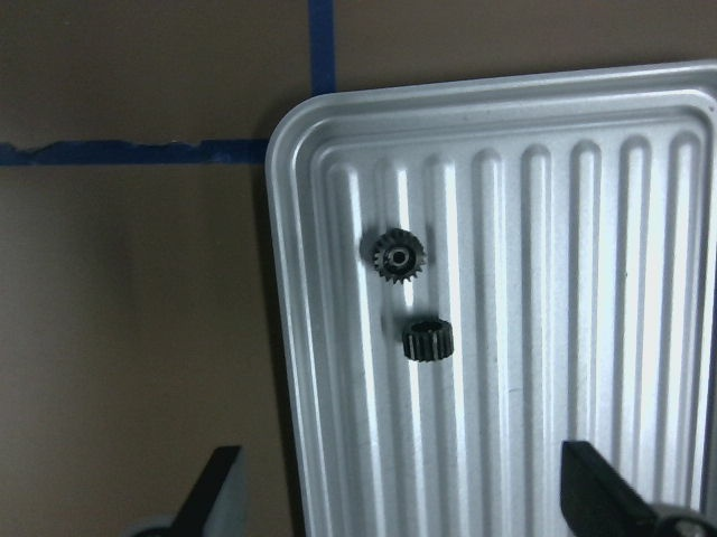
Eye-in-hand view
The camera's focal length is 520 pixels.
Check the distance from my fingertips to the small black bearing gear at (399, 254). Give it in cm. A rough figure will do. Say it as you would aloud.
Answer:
Eight centimetres.
